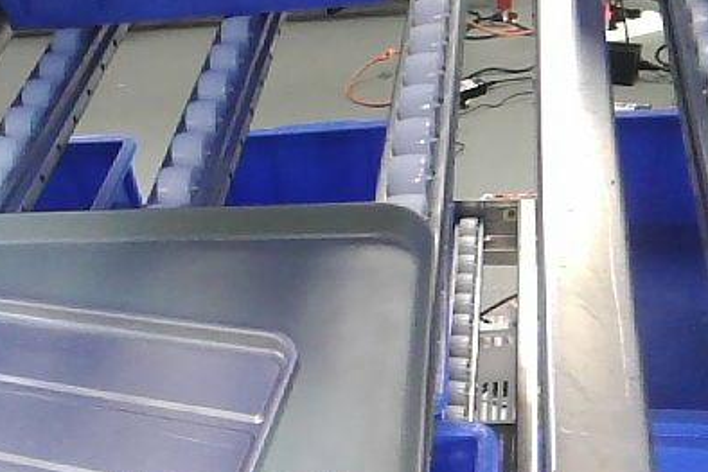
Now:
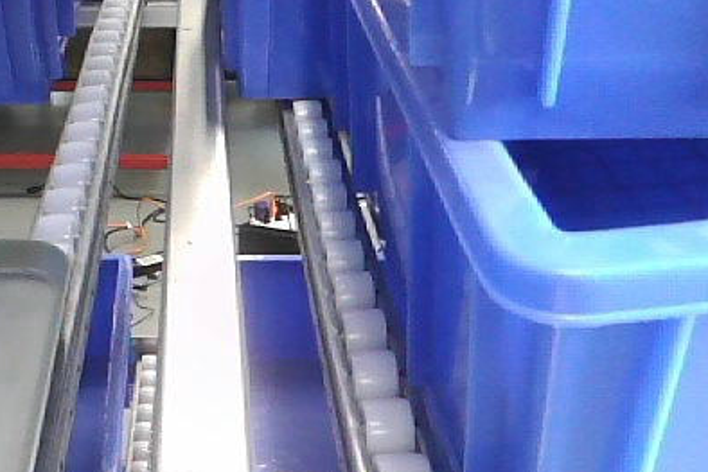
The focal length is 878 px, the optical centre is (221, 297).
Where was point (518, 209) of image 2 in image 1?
out of view
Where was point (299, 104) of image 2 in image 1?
out of view
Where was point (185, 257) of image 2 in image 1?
[566, 222]
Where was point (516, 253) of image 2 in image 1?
out of view
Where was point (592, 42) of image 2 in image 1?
out of view
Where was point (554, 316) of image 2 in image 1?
out of view
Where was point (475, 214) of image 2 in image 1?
out of view
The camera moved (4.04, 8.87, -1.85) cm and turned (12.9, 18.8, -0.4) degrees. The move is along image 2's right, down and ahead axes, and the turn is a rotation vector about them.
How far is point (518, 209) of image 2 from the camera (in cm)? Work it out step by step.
In image 1: out of view, so can't triangulate
Depth ≈ 24.5 cm
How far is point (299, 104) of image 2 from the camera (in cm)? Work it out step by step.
In image 1: out of view, so can't triangulate
Depth ≈ 68.7 cm
